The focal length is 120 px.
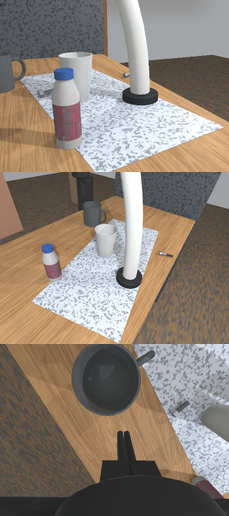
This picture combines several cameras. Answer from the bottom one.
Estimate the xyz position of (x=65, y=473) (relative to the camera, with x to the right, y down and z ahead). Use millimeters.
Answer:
(-656, 572, 1550)

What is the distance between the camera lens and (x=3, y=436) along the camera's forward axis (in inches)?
52.23

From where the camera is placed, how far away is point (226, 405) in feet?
0.792

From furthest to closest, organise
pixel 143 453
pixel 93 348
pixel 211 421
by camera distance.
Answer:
pixel 143 453 > pixel 211 421 > pixel 93 348

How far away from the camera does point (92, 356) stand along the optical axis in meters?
0.179

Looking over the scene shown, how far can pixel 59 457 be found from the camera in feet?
4.747

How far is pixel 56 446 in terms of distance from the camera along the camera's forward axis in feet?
4.553

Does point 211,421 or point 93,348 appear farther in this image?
point 211,421

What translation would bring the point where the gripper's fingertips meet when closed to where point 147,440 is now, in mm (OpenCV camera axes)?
(78, 17, 177)

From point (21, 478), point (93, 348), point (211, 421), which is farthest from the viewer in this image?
point (21, 478)

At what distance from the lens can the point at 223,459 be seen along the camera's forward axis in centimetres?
33.3

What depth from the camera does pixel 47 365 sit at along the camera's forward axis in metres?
0.234

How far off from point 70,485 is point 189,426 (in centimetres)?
175.2

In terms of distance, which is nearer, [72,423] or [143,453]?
[72,423]

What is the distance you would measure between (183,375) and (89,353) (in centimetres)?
19.8

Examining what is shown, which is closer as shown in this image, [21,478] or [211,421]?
[211,421]

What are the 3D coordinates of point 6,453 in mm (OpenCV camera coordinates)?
(-1300, 278, 1413)

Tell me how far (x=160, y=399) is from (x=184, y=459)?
0.635ft

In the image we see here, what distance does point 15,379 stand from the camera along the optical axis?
109.4cm

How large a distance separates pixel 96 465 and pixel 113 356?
270 millimetres

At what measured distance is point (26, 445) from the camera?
4.518 ft

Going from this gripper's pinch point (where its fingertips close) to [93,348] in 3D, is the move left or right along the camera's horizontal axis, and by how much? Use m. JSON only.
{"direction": "left", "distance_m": 0.035}

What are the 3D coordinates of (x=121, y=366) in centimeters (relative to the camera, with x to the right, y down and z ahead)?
(1.5, -12.7, 23.2)

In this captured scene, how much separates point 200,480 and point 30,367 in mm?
516

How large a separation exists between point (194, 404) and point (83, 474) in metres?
1.573

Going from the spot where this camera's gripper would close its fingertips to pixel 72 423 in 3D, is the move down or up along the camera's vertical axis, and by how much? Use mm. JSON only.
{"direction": "up", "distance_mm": 27}

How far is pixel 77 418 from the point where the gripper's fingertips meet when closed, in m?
0.183
